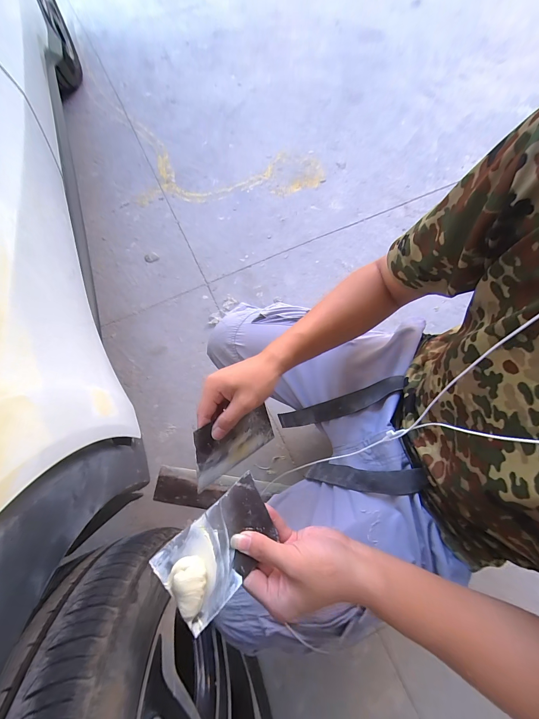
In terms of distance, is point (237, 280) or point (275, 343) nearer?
point (275, 343)

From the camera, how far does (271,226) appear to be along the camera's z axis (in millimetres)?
1061

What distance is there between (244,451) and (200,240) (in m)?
0.893

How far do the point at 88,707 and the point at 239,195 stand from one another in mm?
1311

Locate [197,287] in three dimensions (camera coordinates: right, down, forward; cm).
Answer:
(-25.7, -25.3, 95.1)

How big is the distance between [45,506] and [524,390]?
0.398 metres

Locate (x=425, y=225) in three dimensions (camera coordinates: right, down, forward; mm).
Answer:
(176, -154, 319)

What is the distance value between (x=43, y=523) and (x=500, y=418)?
39.3 cm

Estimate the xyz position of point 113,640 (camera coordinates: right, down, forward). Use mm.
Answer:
(-147, 265, 253)

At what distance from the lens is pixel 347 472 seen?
0.431 metres

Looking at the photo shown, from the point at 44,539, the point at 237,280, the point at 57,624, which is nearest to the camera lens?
the point at 44,539

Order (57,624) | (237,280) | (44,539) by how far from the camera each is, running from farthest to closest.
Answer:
(237,280) > (57,624) > (44,539)

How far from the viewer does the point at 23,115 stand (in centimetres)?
47.5

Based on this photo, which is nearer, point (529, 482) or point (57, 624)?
point (529, 482)

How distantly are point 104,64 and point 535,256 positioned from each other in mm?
2328

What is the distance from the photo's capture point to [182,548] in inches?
10.70

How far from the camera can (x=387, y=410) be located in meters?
0.435

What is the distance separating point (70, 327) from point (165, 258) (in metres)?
0.682

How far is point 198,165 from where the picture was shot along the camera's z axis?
3.854 ft

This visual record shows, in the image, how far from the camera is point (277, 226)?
3.469 feet

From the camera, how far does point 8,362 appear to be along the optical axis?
0.205 metres

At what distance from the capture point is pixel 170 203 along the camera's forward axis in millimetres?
1108

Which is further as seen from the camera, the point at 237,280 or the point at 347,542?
the point at 237,280
